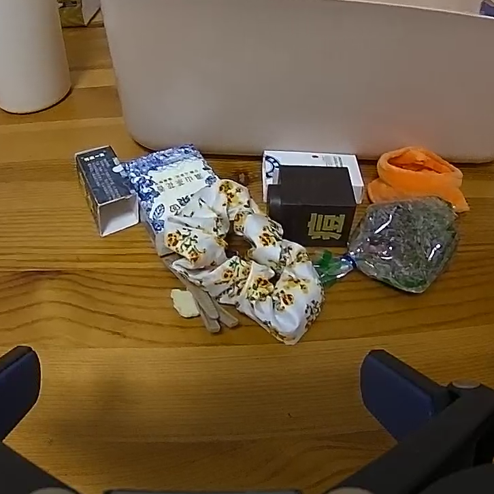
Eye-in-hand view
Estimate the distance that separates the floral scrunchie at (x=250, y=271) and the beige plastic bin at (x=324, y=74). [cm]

About 11.9cm.

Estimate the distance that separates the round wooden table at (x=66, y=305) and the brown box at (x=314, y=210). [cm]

About 13.6cm.

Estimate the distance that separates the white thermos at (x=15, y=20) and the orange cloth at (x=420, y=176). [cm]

About 28.6cm.

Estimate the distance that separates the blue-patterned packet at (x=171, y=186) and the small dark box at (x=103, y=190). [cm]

About 3.8cm.

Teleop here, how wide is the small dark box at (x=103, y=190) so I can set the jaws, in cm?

I'd estimate 2.4cm.

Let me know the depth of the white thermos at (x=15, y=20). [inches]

Depth: 12.5in.

